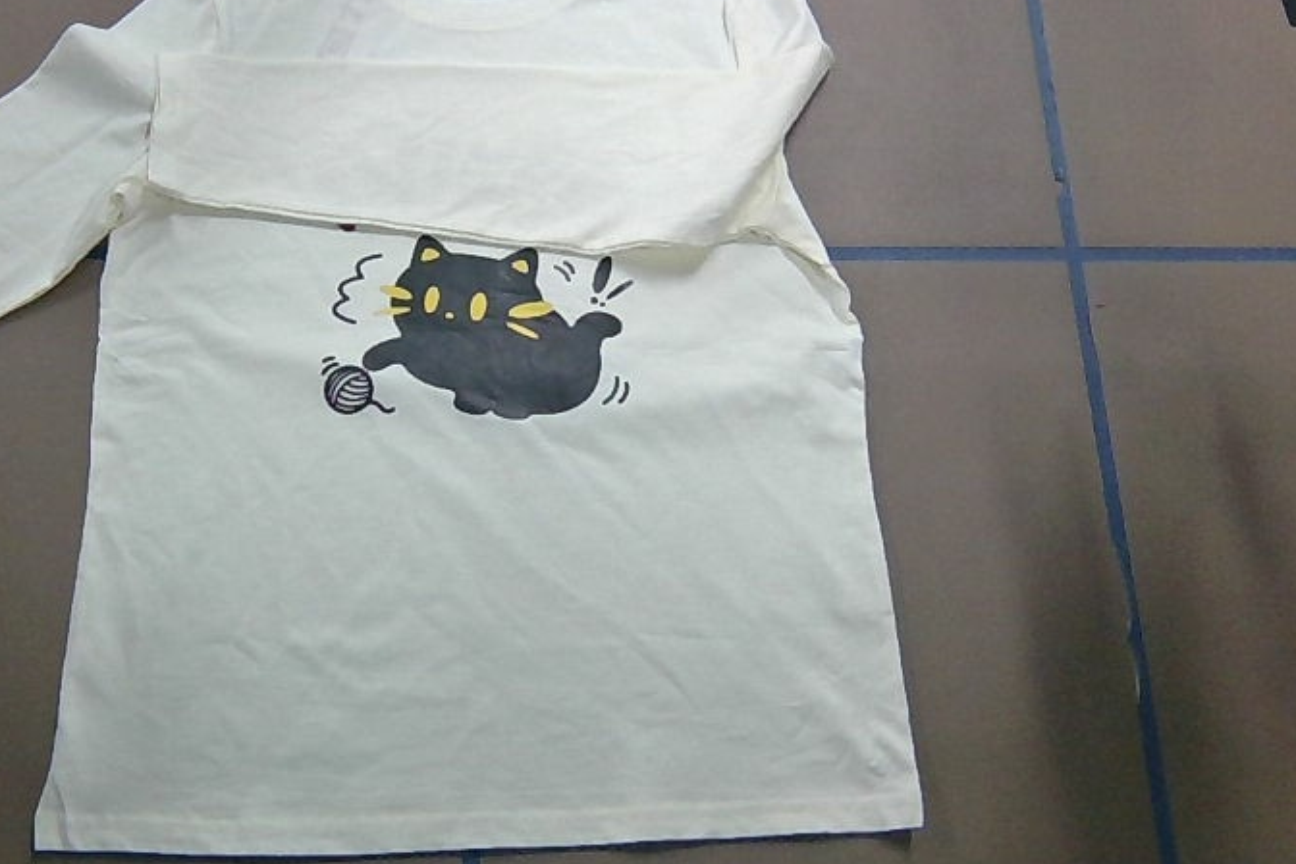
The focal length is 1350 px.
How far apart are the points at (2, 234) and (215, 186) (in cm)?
14.3
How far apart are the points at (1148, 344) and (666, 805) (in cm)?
43.9
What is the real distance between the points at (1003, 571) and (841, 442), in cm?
12.4
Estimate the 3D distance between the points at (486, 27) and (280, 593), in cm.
42.6
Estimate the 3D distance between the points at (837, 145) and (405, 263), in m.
0.310
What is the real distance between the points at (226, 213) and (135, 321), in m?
0.094
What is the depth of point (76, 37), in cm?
92.8
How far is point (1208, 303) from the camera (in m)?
0.891
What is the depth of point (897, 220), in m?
0.906
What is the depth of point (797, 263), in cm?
89.4
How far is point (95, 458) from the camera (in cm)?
84.4
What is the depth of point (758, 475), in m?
0.840
